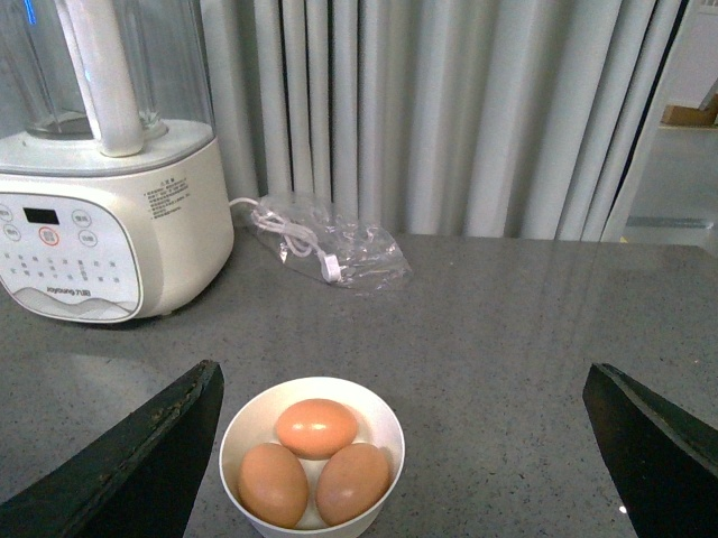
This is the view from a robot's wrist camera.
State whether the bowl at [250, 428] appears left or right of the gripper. left
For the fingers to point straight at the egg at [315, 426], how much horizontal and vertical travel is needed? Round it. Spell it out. left by four centimetres, down by seventeen centimetres
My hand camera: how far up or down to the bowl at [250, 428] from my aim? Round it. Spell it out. down by eighteen centimetres
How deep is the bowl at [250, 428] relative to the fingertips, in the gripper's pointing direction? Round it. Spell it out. fourteen centimetres
